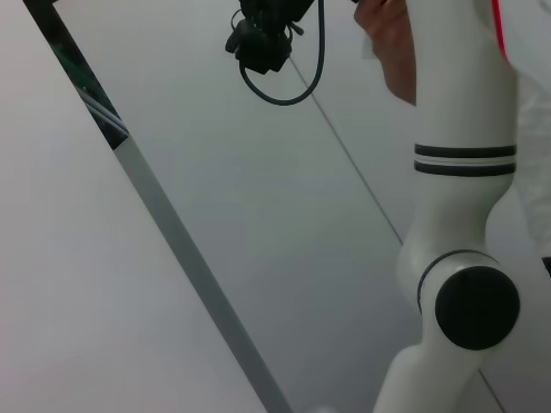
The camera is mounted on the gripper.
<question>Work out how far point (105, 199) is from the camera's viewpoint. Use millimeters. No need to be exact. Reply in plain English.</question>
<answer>From where the picture was taken, point (105, 199) is about 792 millimeters away.</answer>
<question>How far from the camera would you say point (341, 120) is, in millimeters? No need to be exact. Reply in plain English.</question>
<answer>Point (341, 120) appears at a camera distance of 1158 millimeters.</answer>
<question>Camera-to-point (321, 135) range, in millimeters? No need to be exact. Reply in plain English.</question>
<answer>In this image, the depth of point (321, 135) is roughly 1151 millimeters.</answer>
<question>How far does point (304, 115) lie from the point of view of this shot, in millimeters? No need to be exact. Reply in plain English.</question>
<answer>The range from the camera to point (304, 115) is 1152 millimeters.</answer>
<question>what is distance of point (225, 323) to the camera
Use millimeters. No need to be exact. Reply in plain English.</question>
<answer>In this image, the depth of point (225, 323) is roughly 1091 millimeters.</answer>
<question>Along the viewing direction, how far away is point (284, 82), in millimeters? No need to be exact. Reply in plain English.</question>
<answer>In camera coordinates, point (284, 82) has a depth of 1152 millimeters.</answer>
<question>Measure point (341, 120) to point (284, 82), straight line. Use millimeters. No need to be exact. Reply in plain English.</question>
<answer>Taking depth into account, point (341, 120) and point (284, 82) are 116 millimeters apart.</answer>
